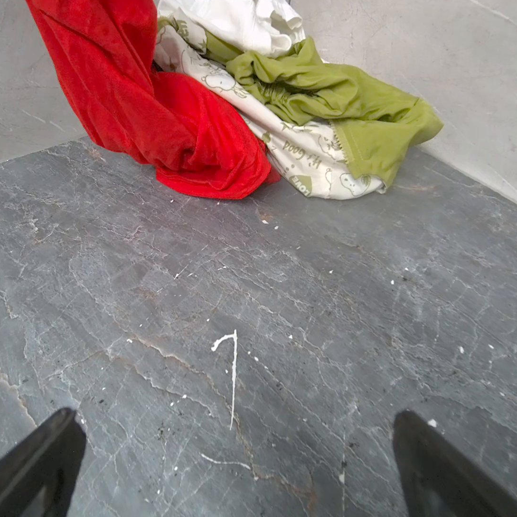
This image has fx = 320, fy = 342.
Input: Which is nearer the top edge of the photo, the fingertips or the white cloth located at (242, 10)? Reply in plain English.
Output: The white cloth located at (242, 10) is nearer the top of the photo than the fingertips.
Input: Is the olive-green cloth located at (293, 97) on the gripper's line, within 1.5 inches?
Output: No
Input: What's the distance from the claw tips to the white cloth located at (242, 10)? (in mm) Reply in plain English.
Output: The white cloth located at (242, 10) lies roughly 349 millimetres from the fingertips.
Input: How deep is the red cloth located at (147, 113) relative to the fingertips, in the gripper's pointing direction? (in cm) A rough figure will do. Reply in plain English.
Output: Along the gripper's pointing direction, the red cloth located at (147, 113) lies ahead of the fingertips by 23 centimetres.
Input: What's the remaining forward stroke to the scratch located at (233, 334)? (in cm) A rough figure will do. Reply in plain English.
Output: Along the tool axis, the scratch located at (233, 334) sits beyond the tool tip by 14 centimetres.
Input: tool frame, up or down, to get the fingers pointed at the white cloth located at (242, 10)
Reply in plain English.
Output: To aim directly at the white cloth located at (242, 10), the end effector must shift, in its own frame, up.
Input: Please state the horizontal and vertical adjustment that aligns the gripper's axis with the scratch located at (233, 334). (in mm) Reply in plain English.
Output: The in-plane displacement from the gripper axis to the scratch located at (233, 334) amounts to 1 millimetre left and 96 millimetres down.
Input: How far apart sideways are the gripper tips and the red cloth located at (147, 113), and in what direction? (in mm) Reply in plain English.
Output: To line the gripper up with the red cloth located at (147, 113), it needs to move 74 millimetres left.
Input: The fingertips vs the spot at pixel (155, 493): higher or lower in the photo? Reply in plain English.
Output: In the photo, the fingertips appear higher than the spot at pixel (155, 493).
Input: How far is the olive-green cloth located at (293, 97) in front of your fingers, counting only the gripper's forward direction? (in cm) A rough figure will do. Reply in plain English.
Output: Measured along the approach axis, the fingertips are short of the olive-green cloth located at (293, 97) by 27 centimetres.
